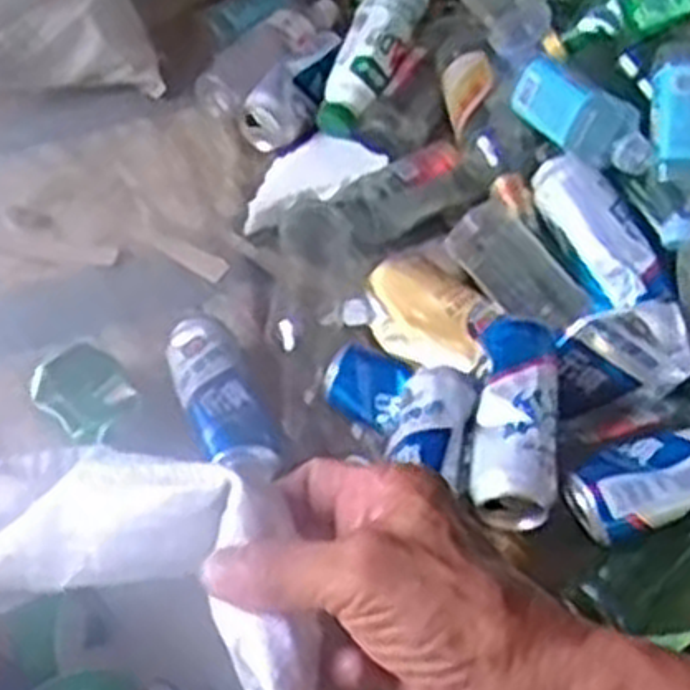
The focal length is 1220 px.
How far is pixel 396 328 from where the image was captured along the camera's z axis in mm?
1127

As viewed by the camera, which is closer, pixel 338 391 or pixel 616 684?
pixel 616 684

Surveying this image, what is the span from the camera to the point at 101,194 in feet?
4.247

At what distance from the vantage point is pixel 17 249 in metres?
1.228

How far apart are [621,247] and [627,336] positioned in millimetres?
96

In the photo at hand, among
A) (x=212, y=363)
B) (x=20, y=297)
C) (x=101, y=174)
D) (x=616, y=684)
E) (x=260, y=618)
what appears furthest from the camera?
(x=101, y=174)

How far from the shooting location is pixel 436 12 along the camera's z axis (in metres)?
1.410

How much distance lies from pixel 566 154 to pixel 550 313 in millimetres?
162

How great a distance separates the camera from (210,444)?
1011 mm

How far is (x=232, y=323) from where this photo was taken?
45.11 inches

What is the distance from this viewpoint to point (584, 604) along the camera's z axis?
93.5 cm

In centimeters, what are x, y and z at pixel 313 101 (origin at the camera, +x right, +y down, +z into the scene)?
(-3.4, -26.3, 132.3)

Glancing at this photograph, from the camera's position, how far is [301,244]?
120.1cm

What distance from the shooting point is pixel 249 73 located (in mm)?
1344

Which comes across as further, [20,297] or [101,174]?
[101,174]

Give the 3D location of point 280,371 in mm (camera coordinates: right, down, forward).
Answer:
(-58, 24, 1090)

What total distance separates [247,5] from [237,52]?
77 millimetres

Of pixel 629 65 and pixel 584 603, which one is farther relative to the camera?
pixel 629 65

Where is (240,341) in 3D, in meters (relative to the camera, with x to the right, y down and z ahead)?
(-0.096, -0.003, 1.115)

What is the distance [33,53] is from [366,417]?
0.589 m

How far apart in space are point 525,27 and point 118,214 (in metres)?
0.451

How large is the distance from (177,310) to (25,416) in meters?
0.179

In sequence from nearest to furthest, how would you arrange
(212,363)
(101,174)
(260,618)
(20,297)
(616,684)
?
1. (616,684)
2. (260,618)
3. (212,363)
4. (20,297)
5. (101,174)
